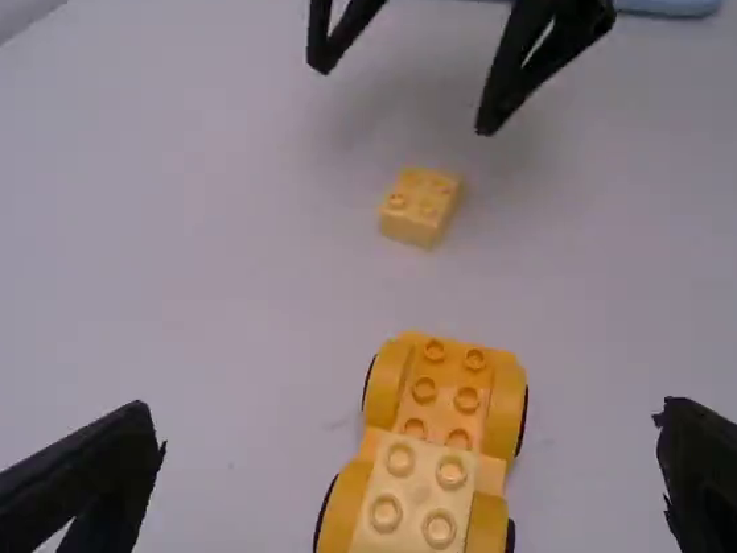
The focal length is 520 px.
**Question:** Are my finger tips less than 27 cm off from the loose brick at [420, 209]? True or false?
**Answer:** true

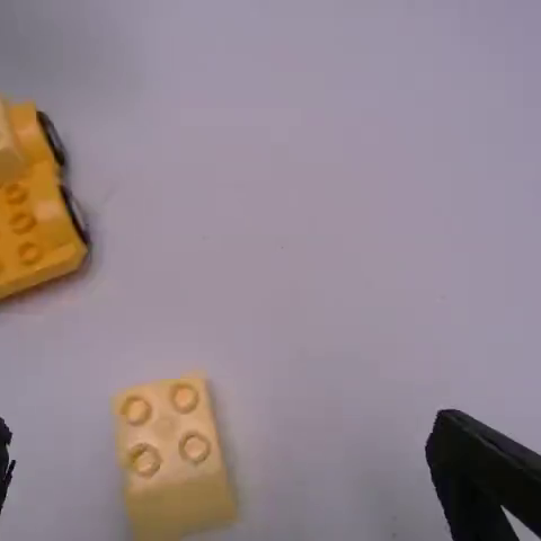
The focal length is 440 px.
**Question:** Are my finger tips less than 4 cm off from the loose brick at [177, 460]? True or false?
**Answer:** false

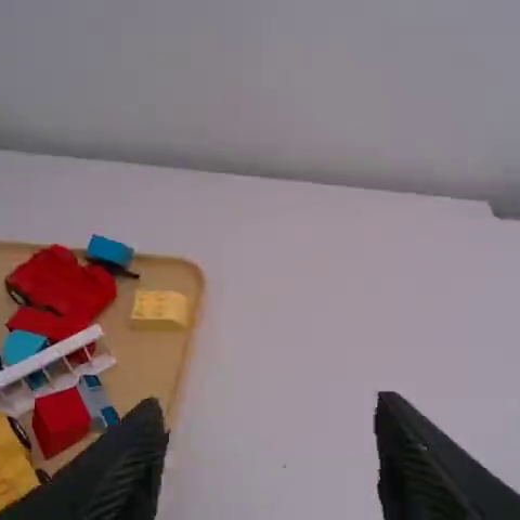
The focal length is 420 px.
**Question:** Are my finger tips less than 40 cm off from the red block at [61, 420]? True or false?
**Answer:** true

